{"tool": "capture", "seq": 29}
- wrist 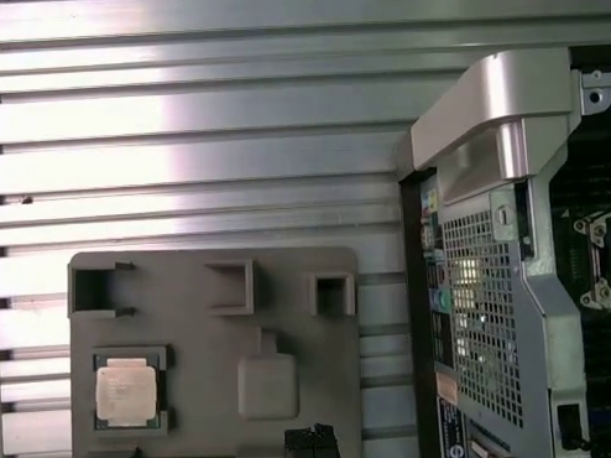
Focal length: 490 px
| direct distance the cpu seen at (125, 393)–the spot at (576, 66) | 33.5 centimetres. |
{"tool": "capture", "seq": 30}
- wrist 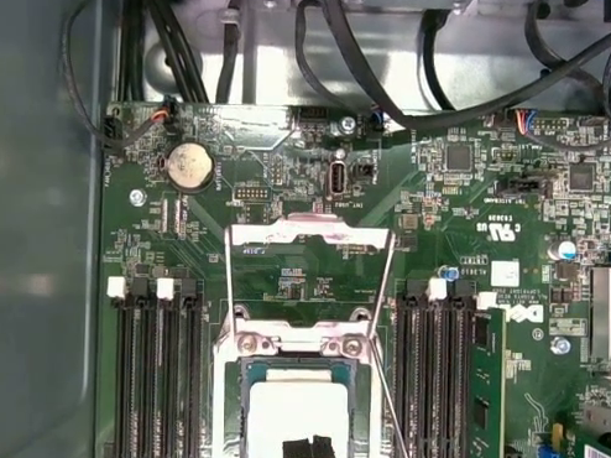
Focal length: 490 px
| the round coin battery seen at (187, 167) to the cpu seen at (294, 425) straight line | 12.1 centimetres. |
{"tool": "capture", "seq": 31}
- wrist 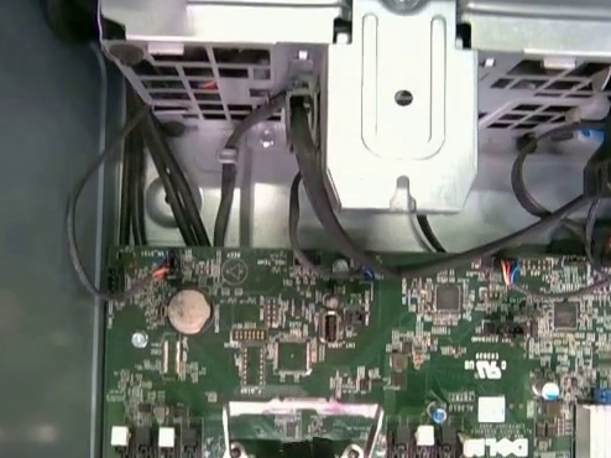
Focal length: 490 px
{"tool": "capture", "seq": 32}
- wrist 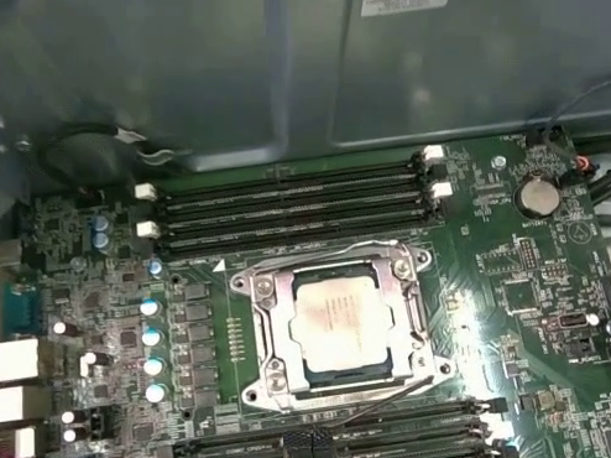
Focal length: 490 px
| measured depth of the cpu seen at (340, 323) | 23.5 centimetres. |
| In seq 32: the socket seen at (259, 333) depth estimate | 23.7 centimetres. |
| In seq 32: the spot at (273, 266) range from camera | 24.7 centimetres. |
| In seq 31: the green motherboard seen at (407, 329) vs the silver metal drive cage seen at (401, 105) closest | The silver metal drive cage. |
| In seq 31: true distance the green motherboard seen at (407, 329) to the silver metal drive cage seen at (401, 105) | 11.7 centimetres. |
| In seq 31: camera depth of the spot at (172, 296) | 22.3 centimetres. |
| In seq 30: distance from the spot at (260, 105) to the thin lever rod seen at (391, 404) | 14.7 centimetres. |
